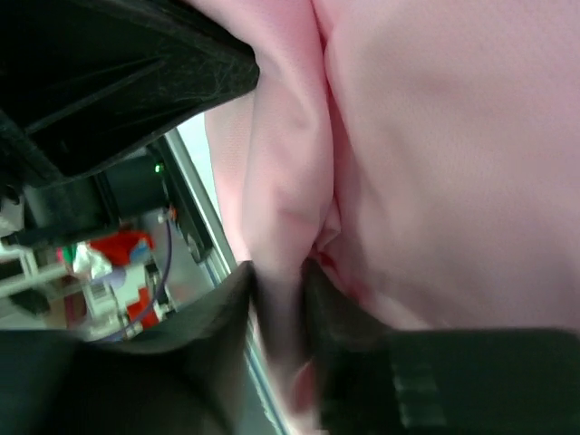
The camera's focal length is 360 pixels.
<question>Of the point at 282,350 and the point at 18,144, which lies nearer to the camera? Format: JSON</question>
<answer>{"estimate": "point at 18,144"}</answer>
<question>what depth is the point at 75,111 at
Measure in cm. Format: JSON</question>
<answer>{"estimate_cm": 11.6}</answer>
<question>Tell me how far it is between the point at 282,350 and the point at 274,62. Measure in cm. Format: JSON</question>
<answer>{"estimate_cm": 10.2}</answer>
